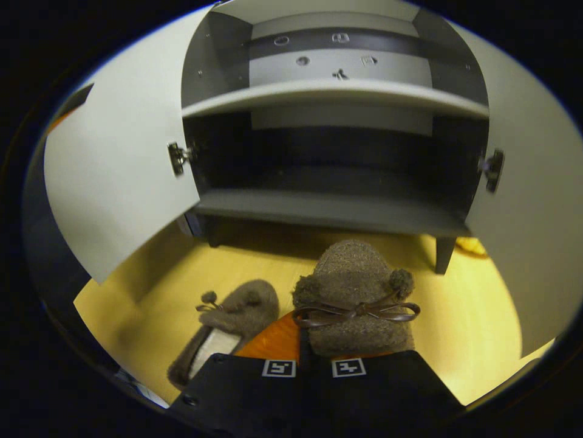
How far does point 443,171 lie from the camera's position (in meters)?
0.291

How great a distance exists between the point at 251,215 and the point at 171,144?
0.623 feet

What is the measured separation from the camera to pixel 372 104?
0.319m

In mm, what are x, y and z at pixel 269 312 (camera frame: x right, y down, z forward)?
(-30, 134, 218)

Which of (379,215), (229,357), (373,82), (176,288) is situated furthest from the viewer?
(176,288)

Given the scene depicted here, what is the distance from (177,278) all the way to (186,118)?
33.8 centimetres

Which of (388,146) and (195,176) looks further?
(388,146)

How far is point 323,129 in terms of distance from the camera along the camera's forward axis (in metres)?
0.443

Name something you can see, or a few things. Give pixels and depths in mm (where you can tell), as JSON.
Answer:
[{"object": "shoe cabinet", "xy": [329, 210], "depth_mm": 263}, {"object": "fuzzy brown shoe", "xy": [355, 304], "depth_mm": 115}, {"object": "yellow wooden floor", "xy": [468, 328]}]

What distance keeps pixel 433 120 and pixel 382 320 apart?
51.1 centimetres

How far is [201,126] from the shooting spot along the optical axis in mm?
299

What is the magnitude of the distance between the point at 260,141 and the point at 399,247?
0.468 metres

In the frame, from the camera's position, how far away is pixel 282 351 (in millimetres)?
83

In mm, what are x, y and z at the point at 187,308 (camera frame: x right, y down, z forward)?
(-182, 168, 263)

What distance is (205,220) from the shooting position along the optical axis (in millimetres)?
395

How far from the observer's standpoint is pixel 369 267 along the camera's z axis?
0.146 meters

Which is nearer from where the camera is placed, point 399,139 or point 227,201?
point 227,201

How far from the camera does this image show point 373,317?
0.102m
